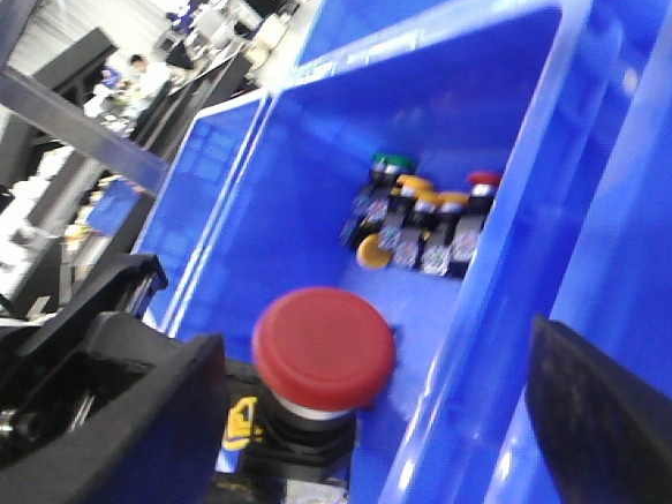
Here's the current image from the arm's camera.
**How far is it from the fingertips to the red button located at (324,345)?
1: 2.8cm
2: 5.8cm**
1

